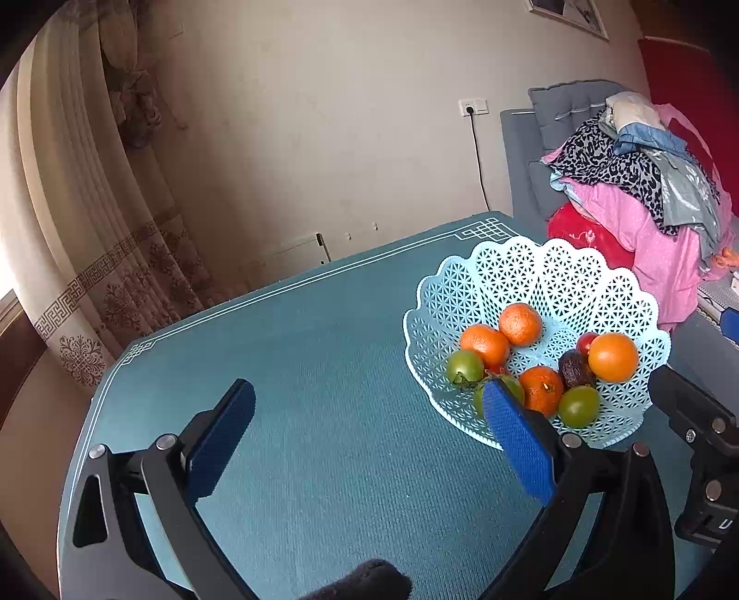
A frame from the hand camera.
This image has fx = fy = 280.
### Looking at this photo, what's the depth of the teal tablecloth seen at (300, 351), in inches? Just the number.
12.1

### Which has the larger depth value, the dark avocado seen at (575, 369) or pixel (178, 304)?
pixel (178, 304)

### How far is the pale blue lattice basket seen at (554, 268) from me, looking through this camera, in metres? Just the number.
0.241

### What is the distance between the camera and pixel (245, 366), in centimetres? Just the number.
30.9

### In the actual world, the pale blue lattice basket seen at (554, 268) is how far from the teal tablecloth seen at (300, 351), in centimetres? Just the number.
28.6

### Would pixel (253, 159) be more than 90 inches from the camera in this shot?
No

